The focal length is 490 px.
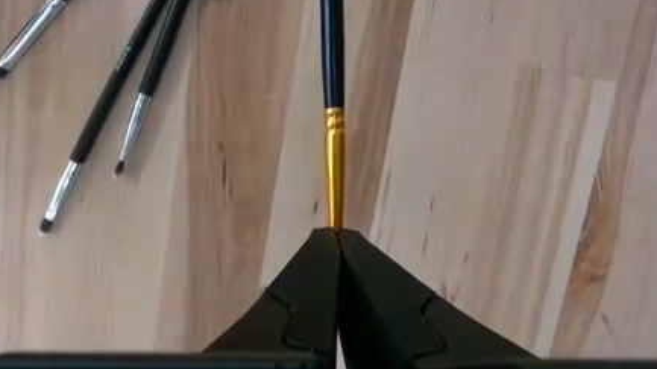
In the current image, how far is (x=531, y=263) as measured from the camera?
0.719 ft

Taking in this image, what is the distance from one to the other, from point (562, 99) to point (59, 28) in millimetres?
214

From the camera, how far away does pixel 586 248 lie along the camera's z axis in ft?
0.717

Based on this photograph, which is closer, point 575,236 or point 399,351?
point 399,351

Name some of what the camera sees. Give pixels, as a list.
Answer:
- gold ferrule (334, 169)

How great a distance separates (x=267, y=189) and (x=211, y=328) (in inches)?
2.74

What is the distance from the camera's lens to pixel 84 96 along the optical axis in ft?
0.672

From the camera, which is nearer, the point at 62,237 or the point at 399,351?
the point at 399,351

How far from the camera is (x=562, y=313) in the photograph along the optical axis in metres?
0.223

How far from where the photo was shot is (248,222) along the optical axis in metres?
0.214

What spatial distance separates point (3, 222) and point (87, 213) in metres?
0.040

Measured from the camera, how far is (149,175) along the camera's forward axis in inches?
8.29

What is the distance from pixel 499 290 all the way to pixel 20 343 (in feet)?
0.727

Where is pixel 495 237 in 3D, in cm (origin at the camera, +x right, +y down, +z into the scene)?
(7.1, 2.3, 21.7)

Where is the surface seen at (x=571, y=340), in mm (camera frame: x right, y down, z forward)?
(106, 69, 225)

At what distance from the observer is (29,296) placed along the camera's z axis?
0.218m

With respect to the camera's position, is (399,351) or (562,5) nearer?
(399,351)

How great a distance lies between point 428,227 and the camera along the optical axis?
0.709 ft
